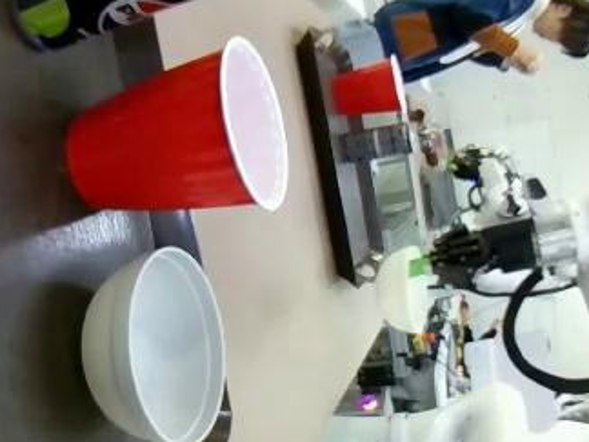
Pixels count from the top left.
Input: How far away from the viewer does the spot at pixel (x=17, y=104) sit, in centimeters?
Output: 32 cm
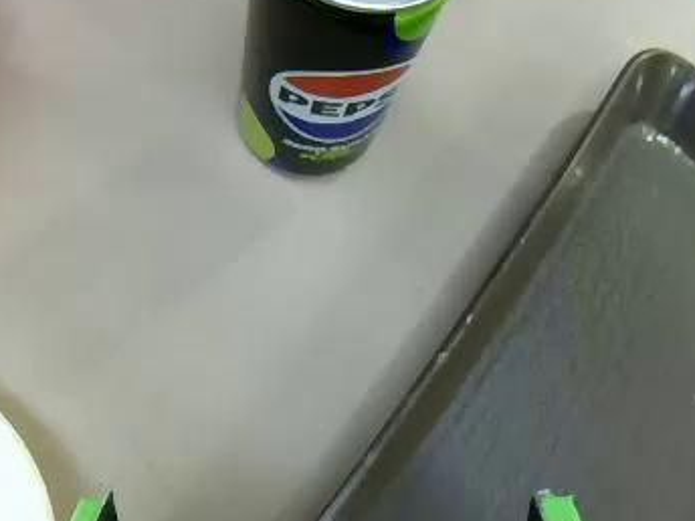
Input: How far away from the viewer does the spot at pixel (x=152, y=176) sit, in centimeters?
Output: 25 cm
